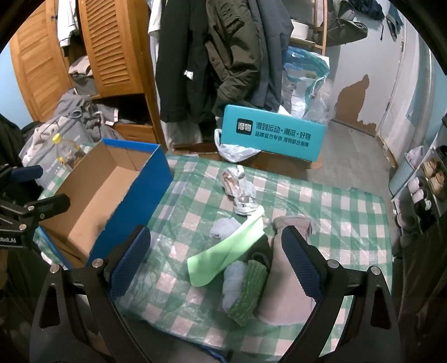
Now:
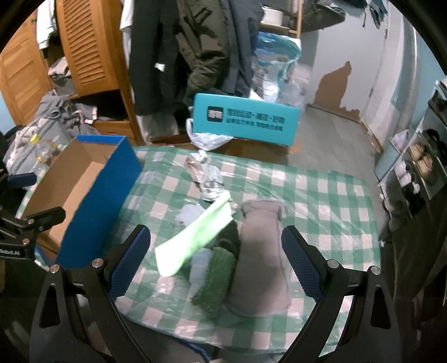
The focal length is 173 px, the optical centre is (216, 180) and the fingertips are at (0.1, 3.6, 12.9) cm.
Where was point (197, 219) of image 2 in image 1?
[234, 233]
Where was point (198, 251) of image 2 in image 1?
[232, 264]
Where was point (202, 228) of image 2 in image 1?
[237, 242]
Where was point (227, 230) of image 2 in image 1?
[260, 244]
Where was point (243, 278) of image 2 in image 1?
[273, 290]
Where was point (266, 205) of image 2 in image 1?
[298, 221]
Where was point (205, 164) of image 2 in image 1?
[242, 180]
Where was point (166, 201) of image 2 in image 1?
[199, 213]
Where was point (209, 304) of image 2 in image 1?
[242, 315]
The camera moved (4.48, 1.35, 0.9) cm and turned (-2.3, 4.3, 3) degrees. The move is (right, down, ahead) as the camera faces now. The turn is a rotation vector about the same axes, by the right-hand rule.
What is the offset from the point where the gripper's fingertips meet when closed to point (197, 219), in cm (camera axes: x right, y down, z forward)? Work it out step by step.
In image 1: (234, 233)
Lens distortion: small
With the camera's turn undone = (234, 233) rotated by (2.3, -4.3, -3) degrees = (223, 225)
Disparity in x = 223 − 197 = 26 px
Pixels from centre = 223 − 216 = 7 px
Depth = (focal length × move right − pixels from centre × move ahead) / disparity = (173 × 4.48 − 7 × 0.9) / 26 = (775.04 − 6.3) / 26 = 768.74 / 26 = 29.6 cm
Right of the camera = (x − centre x) × depth / focal length = (197 − 216) × 29.6 / 173 = -3.3 cm
Down from the camera = (y − centre y) × depth / focal length = (219 − 180) × 29.6 / 173 = 6.7 cm
Offset = (right, down, depth) − fingertips = (-3.3, 6.7, 29.6) − (0.1, 3.6, 12.9) = (-3.4, 3.1, 16.7) cm
Between the fingers? no
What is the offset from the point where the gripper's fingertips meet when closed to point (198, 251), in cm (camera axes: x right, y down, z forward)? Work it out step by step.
In image 1: (232, 264)
Lens distortion: too large to triangulate
Depth ≈ 27.4 cm
Right of the camera ≈ -3.0 cm
Down from the camera ≈ 12.0 cm
Offset = (right, down, depth) − fingertips = (-3.0, 12.0, 27.4) − (0.1, 3.6, 12.9) = (-3.1, 8.4, 14.5) cm
Between the fingers? no
